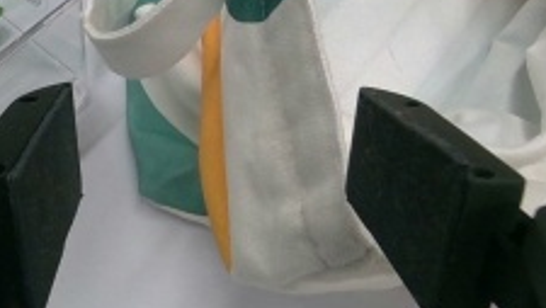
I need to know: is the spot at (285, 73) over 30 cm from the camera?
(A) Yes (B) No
B
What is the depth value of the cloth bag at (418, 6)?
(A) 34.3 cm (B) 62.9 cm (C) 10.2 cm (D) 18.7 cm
A
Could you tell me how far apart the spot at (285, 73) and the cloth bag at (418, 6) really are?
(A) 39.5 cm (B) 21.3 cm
B
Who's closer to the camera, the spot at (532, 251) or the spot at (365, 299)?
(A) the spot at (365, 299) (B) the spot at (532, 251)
B
